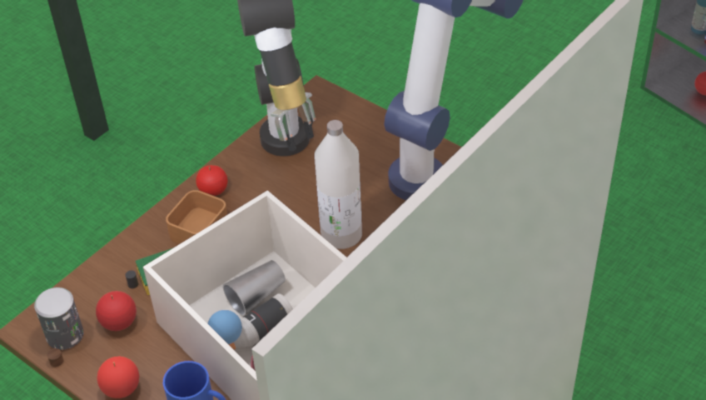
Estimate the camera's range to the cylinder at (x=131, y=279). Tell me briefly.
Roughly 2.3 m from the viewpoint.
Estimate the camera's range to the bottle at (x=262, y=321). Tell me briefly.
Roughly 2.2 m from the viewpoint.
Estimate the camera's range to the point at (x=114, y=291). Tell me briefly.
Roughly 2.3 m from the viewpoint.
